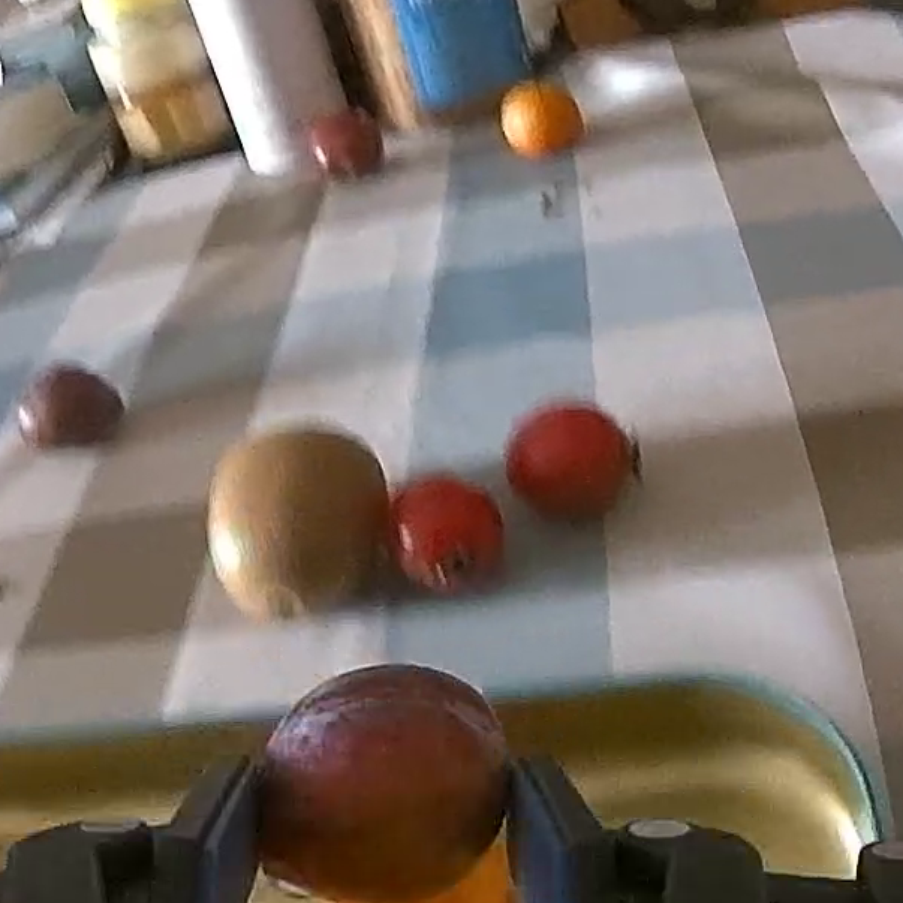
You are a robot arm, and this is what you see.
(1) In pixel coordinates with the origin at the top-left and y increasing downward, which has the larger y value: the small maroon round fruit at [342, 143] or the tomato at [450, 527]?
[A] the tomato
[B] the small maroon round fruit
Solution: A
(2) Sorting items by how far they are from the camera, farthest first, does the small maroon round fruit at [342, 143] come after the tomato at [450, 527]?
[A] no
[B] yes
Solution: A
